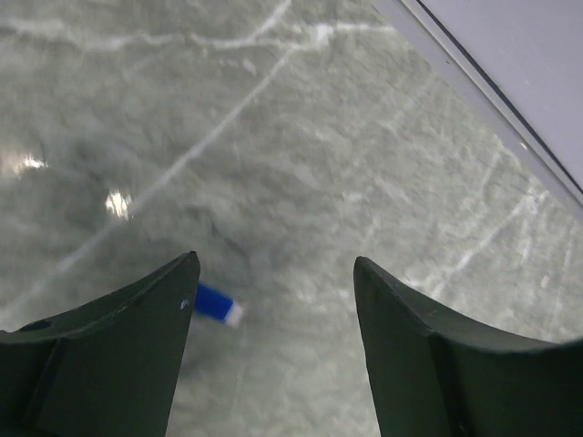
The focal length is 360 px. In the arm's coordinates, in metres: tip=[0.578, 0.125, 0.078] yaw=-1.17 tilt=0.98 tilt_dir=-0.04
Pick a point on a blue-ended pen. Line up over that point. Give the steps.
Blue-ended pen: pixel (213, 304)
Going straight down, the gripper lands at: (226, 249)
Error right in the image ≈ -0.009 m
Error up in the image ≈ -0.027 m
Image right, in the arm's axes = (cos(yaw), sin(yaw)) = (cos(-1.17), sin(-1.17)) = (0.390, -0.921)
Image up, in the arm's axes = (-sin(yaw), cos(yaw)) = (0.921, 0.390)
Move = error right × image right + error up × image up = -0.009 × (0.390, -0.921) + (-0.027) × (0.921, 0.390) = (-0.028, -0.002) m
Target = tip + move = (0.578, 0.125) + (-0.028, -0.002) = (0.550, 0.123) m
Distance to move = √((-0.028)² + (-0.002)²) = 0.028 m
Lined up before moving (within 0.02 m)? 0.028 ≥ 0.02, so no
